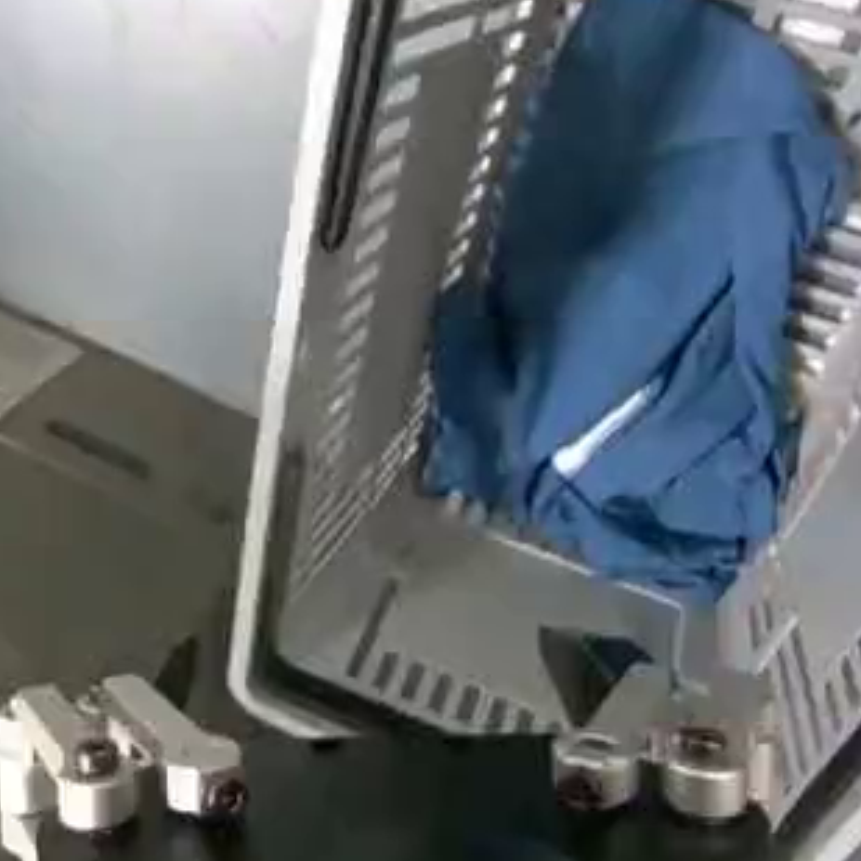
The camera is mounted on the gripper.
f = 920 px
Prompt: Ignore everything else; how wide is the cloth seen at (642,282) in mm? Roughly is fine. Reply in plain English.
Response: For the cloth seen at (642,282), the width is 160 mm.

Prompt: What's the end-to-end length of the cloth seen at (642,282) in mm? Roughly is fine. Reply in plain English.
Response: The true length of the cloth seen at (642,282), not its pixel size, is 289 mm.

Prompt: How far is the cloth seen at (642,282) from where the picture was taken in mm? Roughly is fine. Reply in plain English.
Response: The cloth seen at (642,282) appears at a camera distance of 455 mm.

